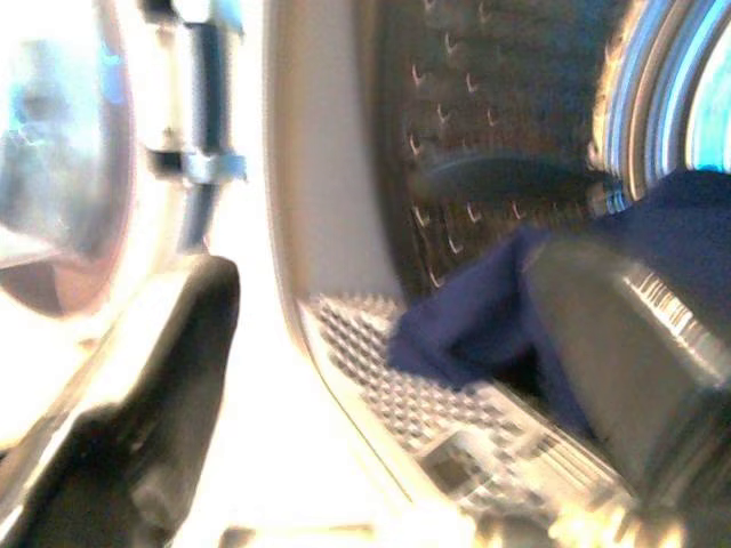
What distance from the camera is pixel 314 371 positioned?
26.0 centimetres

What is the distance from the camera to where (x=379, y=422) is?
207 mm

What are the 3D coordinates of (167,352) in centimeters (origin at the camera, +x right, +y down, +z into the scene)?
(-2.7, 1.1, 6.3)

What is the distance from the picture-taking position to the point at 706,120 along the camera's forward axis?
523 millimetres

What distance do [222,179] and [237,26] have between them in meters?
0.086

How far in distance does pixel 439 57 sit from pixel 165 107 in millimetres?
218

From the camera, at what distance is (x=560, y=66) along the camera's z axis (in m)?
0.515

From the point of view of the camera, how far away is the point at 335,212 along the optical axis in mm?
288

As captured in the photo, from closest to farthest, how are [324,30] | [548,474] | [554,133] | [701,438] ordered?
[701,438] < [548,474] < [324,30] < [554,133]

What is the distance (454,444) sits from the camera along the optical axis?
0.606ft

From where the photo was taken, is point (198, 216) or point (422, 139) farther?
point (422, 139)

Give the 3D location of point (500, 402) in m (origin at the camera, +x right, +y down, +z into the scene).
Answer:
(0.056, 0.057, 0.194)

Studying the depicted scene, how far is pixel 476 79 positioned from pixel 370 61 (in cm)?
18.2

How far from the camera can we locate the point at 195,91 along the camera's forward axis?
0.266m

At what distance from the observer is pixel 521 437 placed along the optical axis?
17.8 centimetres

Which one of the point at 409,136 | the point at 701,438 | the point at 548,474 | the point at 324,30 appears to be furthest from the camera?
the point at 409,136

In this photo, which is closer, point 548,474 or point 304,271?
point 548,474

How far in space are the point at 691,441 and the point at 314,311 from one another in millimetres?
225

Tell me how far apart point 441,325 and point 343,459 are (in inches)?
3.33

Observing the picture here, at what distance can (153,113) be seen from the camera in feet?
0.904

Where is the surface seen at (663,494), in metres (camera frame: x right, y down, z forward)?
(0.041, 0.031, 0.064)

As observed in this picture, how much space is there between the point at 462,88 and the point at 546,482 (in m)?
0.350

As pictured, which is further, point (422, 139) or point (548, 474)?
point (422, 139)
